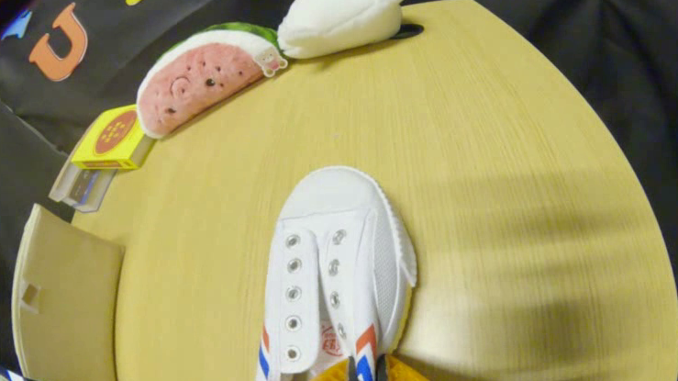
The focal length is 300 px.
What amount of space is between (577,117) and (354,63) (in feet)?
0.892

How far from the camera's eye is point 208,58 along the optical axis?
14.05 inches

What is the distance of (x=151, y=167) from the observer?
460 mm

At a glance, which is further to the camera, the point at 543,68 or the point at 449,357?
the point at 543,68

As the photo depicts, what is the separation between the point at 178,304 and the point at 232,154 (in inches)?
8.01

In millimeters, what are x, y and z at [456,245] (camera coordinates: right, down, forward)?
(71, 38, 168)

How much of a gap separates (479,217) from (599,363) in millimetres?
134

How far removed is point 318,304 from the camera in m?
0.141

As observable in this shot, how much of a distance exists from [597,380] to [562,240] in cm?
10.4

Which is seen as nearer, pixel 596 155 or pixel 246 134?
pixel 596 155

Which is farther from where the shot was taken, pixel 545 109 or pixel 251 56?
pixel 251 56

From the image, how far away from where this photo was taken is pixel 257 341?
0.587ft

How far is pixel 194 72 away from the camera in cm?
36.8

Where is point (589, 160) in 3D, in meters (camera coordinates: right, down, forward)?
(0.181, -0.035, 0.159)

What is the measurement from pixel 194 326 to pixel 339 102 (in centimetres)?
29.0

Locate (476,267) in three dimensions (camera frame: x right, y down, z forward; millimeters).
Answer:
(80, 50, 154)

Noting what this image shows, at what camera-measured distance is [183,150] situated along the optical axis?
42.5 cm

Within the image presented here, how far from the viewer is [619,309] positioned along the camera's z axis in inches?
3.77

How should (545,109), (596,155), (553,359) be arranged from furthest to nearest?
(545,109) → (596,155) → (553,359)

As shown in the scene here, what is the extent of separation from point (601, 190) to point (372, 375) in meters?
0.197

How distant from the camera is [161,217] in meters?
0.341

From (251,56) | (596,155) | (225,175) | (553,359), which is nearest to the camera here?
(553,359)

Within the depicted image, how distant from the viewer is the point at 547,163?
173 mm
